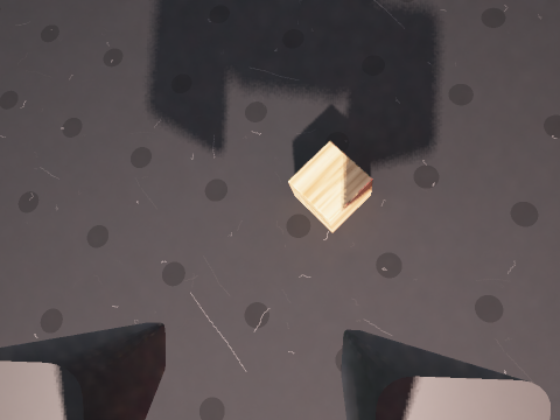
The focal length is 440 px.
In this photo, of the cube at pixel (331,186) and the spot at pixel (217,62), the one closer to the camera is the cube at pixel (331,186).
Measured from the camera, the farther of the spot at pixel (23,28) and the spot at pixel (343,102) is the spot at pixel (23,28).
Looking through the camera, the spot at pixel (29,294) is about 9.6 inches away.
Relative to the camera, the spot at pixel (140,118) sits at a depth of 10.2 inches.
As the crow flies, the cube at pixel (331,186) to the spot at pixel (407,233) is 1.9 inches.
